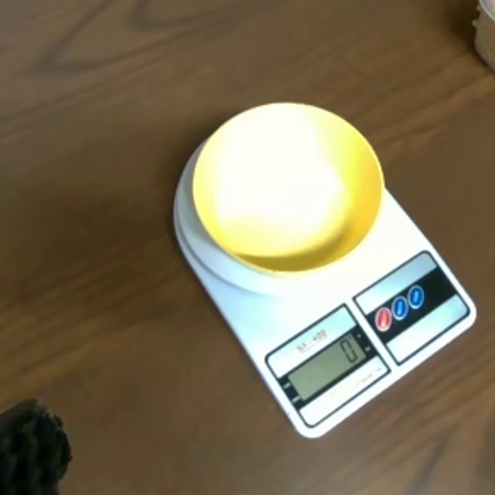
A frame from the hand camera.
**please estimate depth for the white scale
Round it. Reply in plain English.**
About 38 centimeters.

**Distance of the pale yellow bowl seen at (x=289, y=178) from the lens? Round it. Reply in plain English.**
Approximately 39 centimeters.

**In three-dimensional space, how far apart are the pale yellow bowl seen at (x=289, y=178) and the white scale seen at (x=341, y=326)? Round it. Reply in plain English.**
Somewhere around 11 centimeters.

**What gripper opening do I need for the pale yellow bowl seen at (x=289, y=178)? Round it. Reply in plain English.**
I'd say 12 centimeters.

